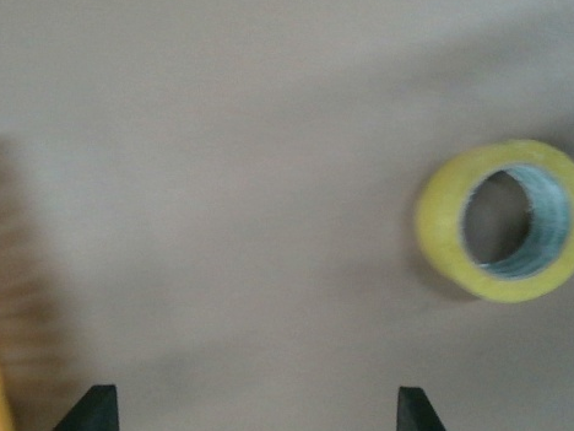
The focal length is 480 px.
distance camera to the tape: 343 millimeters
the tape grasp width: 120 millimeters
